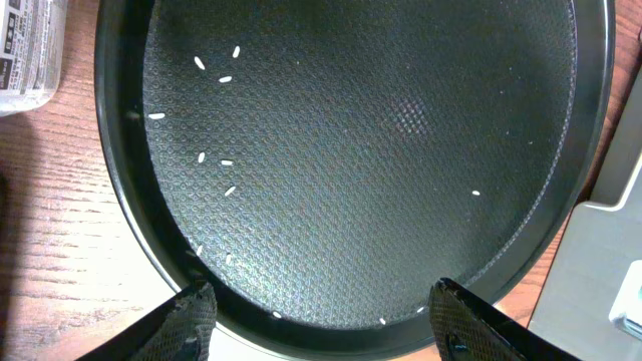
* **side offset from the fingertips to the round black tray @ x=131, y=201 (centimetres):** left by 9.2
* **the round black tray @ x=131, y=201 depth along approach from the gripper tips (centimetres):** 6.5
